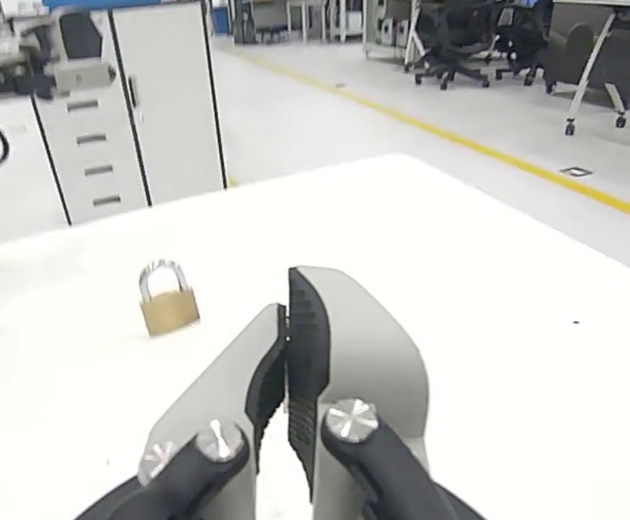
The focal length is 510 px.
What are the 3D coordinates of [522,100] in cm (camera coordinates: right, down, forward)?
(143.8, -108.2, 368.8)

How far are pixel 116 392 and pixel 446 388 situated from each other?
0.222 m

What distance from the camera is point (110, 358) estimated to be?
1.238 ft

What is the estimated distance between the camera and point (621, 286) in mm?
410

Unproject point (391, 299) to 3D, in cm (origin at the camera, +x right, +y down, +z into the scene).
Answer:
(6.6, 3.1, 41.7)

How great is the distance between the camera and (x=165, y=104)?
67.71 inches

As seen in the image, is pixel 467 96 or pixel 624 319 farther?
pixel 467 96

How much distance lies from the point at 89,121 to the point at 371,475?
1.799m

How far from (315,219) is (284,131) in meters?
2.832

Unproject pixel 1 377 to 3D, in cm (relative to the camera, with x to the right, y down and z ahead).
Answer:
(-24.1, 9.0, 36.9)

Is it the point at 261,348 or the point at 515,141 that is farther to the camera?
the point at 515,141

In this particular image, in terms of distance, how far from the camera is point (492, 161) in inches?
109.17

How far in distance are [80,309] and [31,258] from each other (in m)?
0.158

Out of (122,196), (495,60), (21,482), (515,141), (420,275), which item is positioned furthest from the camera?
(495,60)

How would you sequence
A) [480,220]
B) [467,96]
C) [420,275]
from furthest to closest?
[467,96] → [480,220] → [420,275]

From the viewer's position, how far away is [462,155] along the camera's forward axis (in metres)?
2.884

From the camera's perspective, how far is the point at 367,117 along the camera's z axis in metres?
3.463

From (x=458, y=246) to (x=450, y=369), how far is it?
0.176 metres

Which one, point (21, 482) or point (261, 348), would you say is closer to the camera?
point (261, 348)

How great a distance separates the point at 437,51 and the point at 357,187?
4.165 metres

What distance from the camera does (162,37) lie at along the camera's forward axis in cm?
164.9

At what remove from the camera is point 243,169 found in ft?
8.950

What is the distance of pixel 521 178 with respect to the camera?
2.549m
